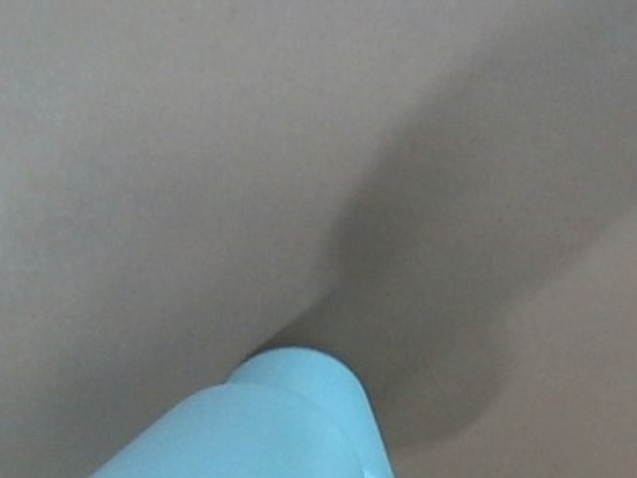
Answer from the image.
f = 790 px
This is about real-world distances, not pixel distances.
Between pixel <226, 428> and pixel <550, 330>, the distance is 15.6 centimetres.
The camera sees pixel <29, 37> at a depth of 25.6 centimetres.
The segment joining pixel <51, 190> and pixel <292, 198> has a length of 7.7 centimetres.
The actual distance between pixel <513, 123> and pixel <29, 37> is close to 15.2 centimetres.
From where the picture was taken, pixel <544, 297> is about 27.9 centimetres away.
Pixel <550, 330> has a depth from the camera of 28.3 centimetres.
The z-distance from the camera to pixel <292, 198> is 26.9 centimetres.
